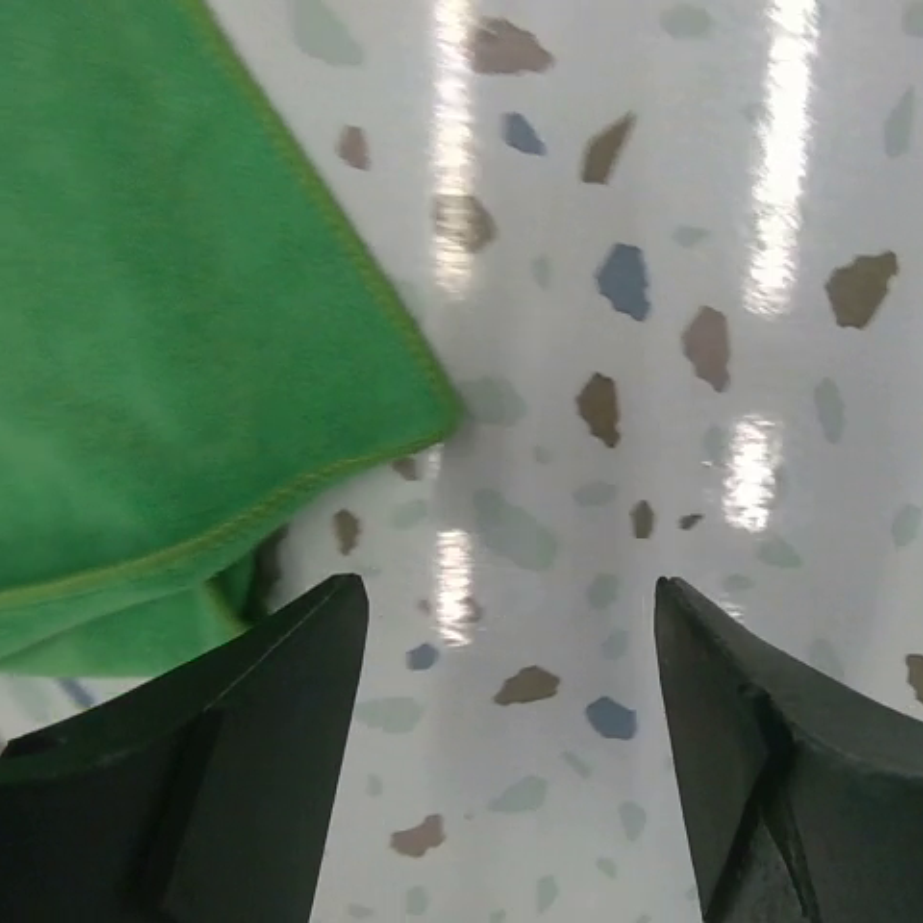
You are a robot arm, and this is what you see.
Find the left/right offset of the green towel @ x=172, y=347 relative to the tips of the gripper. Reply in plain English.
8.9 cm left to line up with the green towel @ x=172, y=347.
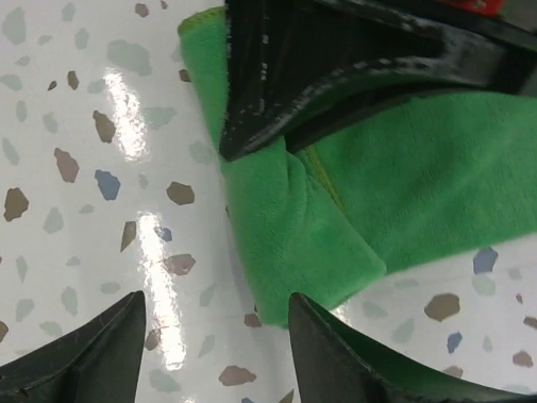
Find the left/right offset of the green towel @ x=441, y=177 relative to the tips of the gripper. Reply in plain English.
11.6 cm right to line up with the green towel @ x=441, y=177.
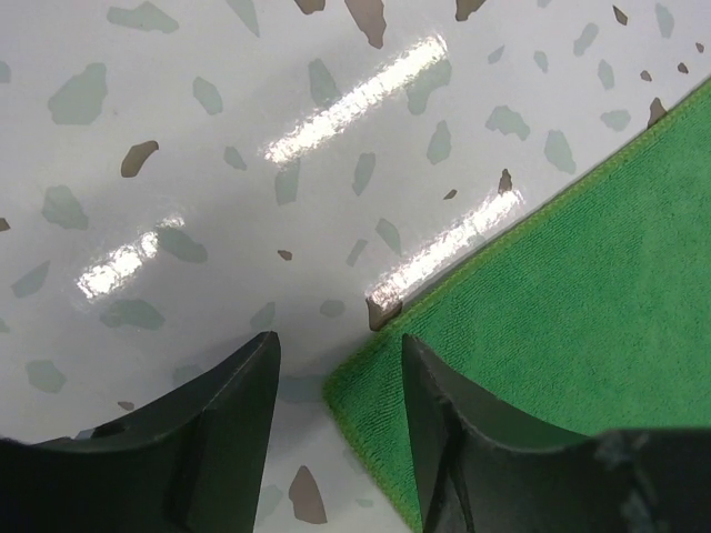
Find the left/right offset of the green towel @ x=576, y=317 relative to the tips of the gripper. Reply in plain English.
10.0 cm right to line up with the green towel @ x=576, y=317.
